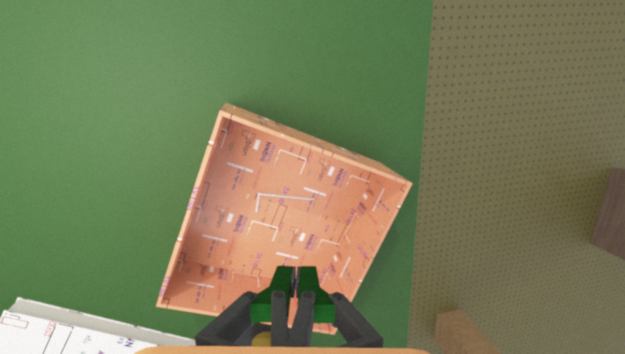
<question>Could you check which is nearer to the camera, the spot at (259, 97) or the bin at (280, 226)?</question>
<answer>That's the spot at (259, 97).</answer>
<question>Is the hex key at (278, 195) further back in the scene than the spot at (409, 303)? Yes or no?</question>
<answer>no</answer>
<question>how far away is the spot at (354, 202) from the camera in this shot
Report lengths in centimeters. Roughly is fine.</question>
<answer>The spot at (354, 202) sits about 39 cm away.</answer>
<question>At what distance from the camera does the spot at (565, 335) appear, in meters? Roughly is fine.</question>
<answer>The depth is 2.00 m.</answer>
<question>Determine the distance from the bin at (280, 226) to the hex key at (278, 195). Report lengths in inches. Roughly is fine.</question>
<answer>approx 2 in</answer>
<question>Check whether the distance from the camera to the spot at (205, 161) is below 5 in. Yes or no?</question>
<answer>no</answer>
